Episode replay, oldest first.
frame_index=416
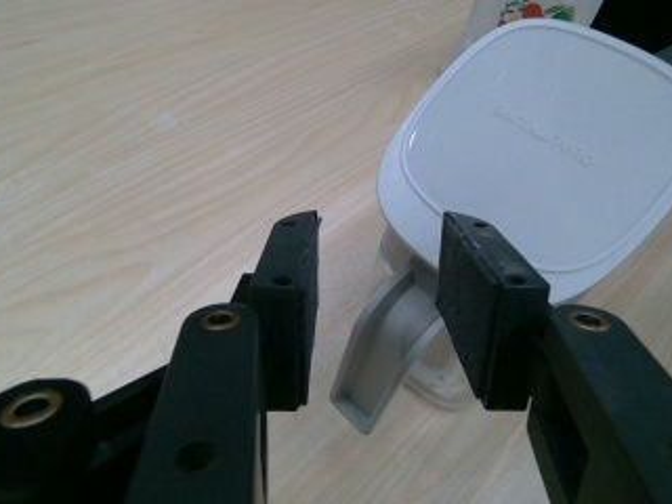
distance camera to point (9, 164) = 27.6cm.
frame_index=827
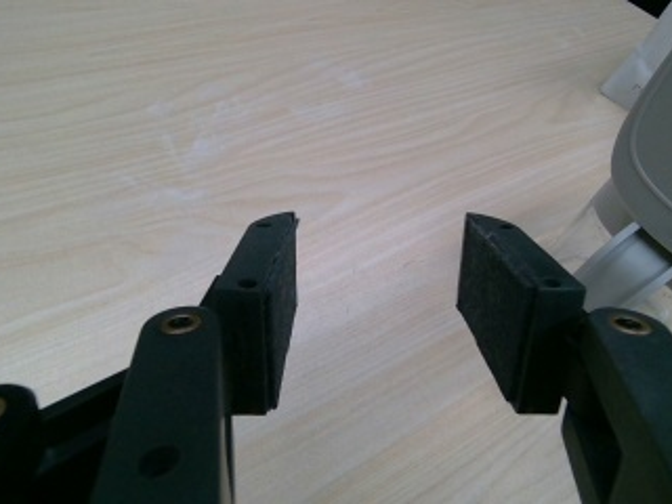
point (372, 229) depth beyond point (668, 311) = 8.2cm.
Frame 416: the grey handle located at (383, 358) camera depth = 14.6cm.
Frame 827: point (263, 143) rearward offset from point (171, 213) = 4.3cm.
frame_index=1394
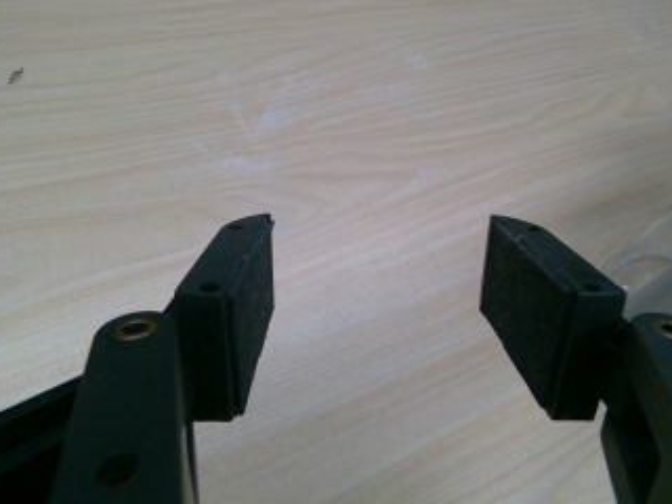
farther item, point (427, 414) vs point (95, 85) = Point (95, 85).
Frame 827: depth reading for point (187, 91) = 30.6cm.
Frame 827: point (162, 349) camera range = 6.8cm.
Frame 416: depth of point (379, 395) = 15.7cm.
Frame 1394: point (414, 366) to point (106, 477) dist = 15.9cm.
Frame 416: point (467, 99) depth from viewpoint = 13.3cm.
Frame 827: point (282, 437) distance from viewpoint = 18.4cm.
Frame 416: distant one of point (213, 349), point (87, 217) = Point (87, 217).
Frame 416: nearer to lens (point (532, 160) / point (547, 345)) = Point (547, 345).
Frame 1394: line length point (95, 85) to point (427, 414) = 25.6cm.
